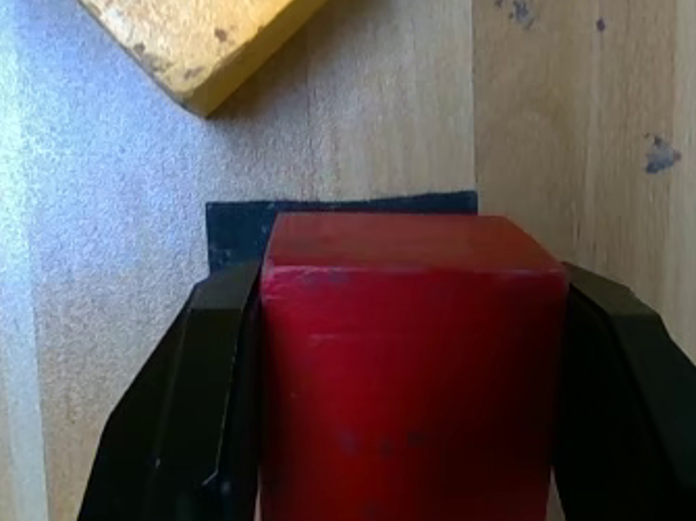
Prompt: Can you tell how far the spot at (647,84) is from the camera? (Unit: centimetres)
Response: 15.1 cm

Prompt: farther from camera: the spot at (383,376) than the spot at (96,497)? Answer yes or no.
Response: yes

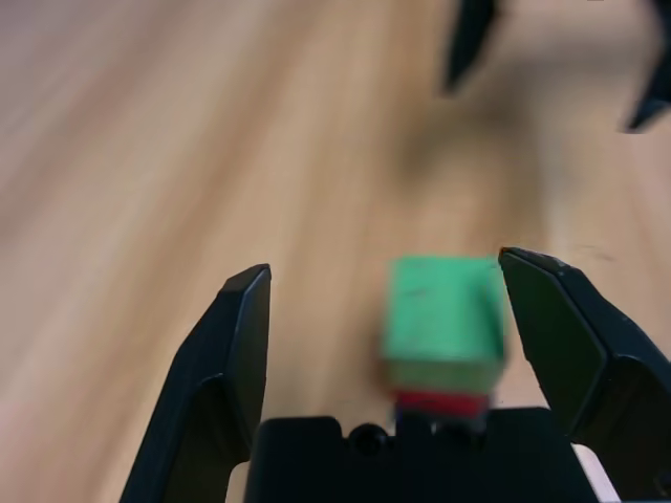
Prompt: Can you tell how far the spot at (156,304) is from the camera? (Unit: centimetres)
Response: 26.4 cm

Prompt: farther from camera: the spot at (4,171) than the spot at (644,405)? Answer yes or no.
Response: yes

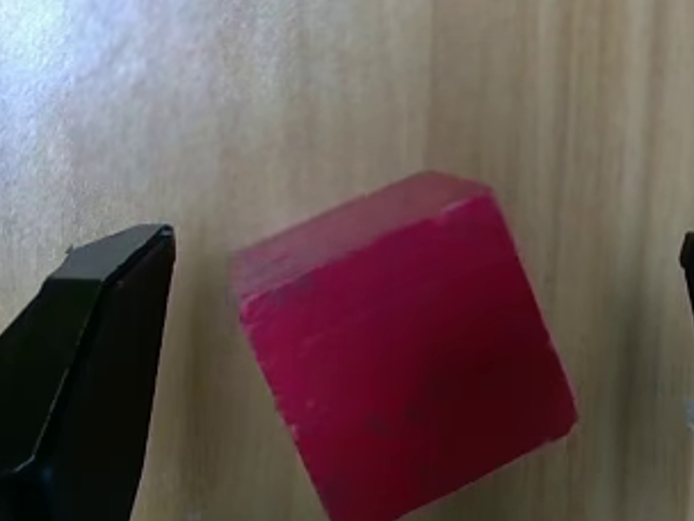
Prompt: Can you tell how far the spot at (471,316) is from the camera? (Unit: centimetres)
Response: 11.7 cm

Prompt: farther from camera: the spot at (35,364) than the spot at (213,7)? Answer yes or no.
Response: no

